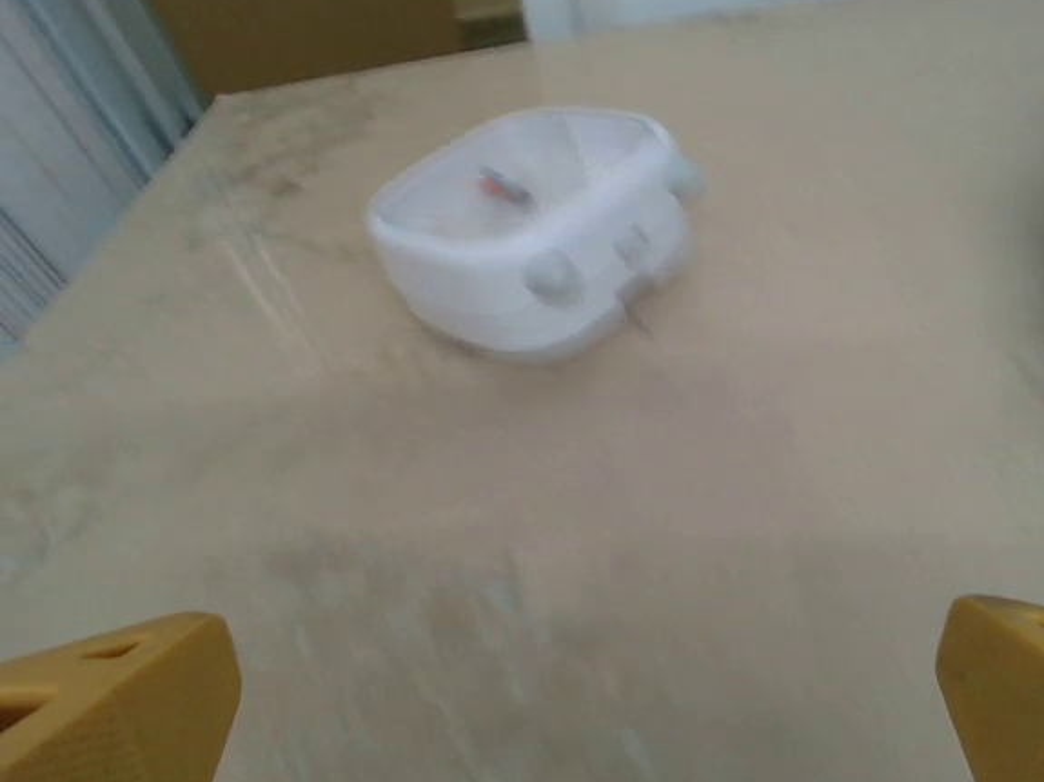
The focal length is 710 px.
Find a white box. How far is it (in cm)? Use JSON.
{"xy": [531, 225], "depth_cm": 20.1}
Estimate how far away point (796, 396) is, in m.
0.201
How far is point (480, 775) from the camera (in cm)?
14.7
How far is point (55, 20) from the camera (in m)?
0.379
